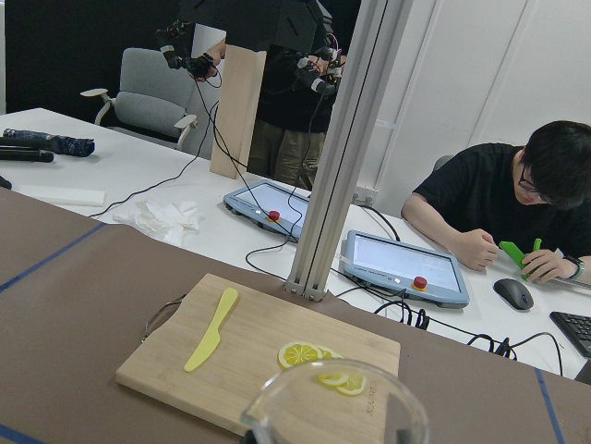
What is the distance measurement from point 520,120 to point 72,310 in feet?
7.811

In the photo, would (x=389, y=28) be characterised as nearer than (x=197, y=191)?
Yes

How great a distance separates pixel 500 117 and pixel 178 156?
1.773 m

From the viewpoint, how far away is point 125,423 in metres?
0.466

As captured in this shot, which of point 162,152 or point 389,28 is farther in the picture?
point 162,152

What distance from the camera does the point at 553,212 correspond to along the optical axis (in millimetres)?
1292

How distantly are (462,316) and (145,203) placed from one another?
0.771 m

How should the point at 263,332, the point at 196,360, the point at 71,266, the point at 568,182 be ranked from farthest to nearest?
the point at 568,182, the point at 71,266, the point at 263,332, the point at 196,360

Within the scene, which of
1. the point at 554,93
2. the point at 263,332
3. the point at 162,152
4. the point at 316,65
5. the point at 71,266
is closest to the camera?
the point at 263,332

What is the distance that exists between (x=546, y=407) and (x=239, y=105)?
41.46 inches

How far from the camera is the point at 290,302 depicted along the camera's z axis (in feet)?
2.297

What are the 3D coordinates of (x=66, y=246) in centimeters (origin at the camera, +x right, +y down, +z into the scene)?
(-38.7, 4.4, 71.6)

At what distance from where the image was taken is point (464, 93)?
231.5 cm

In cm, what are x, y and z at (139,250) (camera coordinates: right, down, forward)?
(-27.6, 5.2, 75.1)

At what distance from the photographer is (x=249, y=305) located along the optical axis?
0.655 metres

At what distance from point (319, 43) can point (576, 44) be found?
5.459 ft

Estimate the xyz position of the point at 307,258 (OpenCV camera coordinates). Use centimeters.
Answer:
(1.8, 6.2, 69.1)

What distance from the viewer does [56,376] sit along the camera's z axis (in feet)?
1.632

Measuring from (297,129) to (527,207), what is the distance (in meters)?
0.840

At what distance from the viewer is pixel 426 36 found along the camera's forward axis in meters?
2.236

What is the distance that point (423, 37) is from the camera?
7.381ft

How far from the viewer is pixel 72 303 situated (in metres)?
0.605

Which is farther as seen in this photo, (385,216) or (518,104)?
(518,104)
